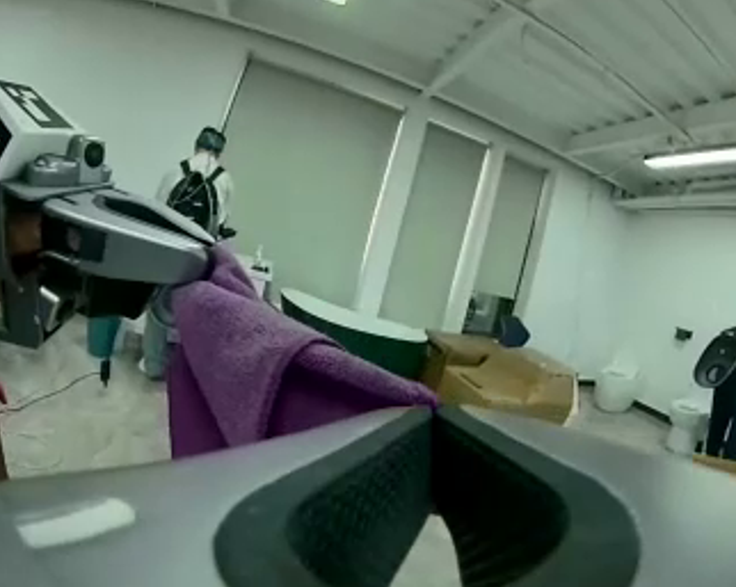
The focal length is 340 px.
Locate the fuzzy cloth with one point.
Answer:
(266, 373)

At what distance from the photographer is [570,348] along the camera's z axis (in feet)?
13.31

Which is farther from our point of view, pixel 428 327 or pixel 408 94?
pixel 428 327

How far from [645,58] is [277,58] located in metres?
3.11

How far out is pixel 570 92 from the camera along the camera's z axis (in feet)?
7.82

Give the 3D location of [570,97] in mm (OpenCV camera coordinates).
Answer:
(1814, -1772, 2462)

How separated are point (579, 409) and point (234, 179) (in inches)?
167.04

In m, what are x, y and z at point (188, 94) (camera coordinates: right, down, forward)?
(-1.665, -1.678, 2.662)

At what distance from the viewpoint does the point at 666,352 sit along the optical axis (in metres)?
3.25

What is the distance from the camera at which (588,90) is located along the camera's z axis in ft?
7.34

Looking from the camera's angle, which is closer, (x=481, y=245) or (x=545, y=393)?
(x=545, y=393)

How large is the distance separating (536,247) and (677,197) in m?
1.85

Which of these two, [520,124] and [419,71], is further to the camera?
[520,124]

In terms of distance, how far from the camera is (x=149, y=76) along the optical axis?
2521mm

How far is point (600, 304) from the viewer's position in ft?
13.31

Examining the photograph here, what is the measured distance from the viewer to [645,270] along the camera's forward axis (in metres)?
3.62

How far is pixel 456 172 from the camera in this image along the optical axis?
346.7 cm

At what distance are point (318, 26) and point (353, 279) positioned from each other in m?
2.41
